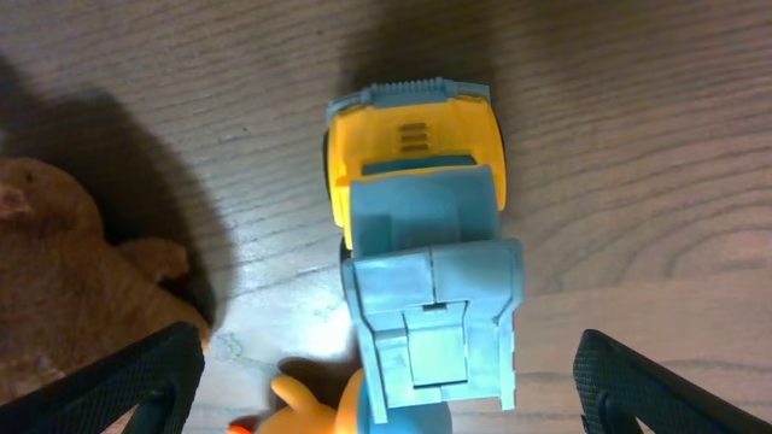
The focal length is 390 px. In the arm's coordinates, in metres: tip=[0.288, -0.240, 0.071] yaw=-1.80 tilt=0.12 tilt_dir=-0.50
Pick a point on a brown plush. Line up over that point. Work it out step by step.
Brown plush: at (85, 301)
Going straight down, the gripper lands at: (380, 328)
Offset right in the image ~ -0.103 m
Offset up in the image ~ -0.008 m (as if seen from straight overhead; perspective puts the point's pixel above the landing spot)
Image right, in the arm's axes = (cos(yaw), sin(yaw)) = (cos(-1.80), sin(-1.80)) = (-0.227, -0.974)
Image up, in the arm's axes = (-sin(yaw), cos(yaw)) = (0.974, -0.227)
Move = offset right * image right + offset up * image up = -0.103 * (-0.227, -0.974) + (-0.008) * (0.974, -0.227) = (0.016, 0.102) m
Goal = tip + move = (0.288, -0.240) + (0.016, 0.102) = (0.304, -0.138) m
Length of the move = sqrt(0.016**2 + 0.102**2) = 0.103 m
Lined up to begin with (within 0.02 m)? 0.103 >= 0.02, so no
